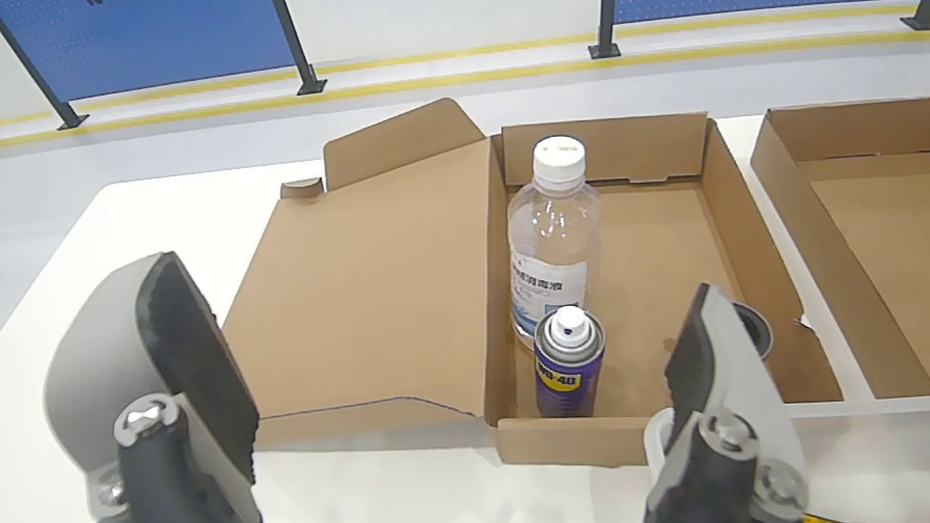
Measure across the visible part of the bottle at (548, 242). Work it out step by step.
Real size ~ 5.8 cm
Endpoints: (509, 242), (600, 242)
Apparent size = 600 - 509 = 91 px
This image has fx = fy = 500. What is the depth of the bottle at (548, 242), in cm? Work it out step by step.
Distance from the camera = focal length * real size / apparent size = 500 * 5.8 / 91 = 31.9 cm
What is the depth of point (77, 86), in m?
2.680
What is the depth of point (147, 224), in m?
0.617
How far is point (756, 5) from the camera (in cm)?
221.2
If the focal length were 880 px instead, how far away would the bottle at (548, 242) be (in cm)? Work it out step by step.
Distance from the camera = focal length * real size / apparent size = 880 * 5.8 / 91 = 56.1 cm
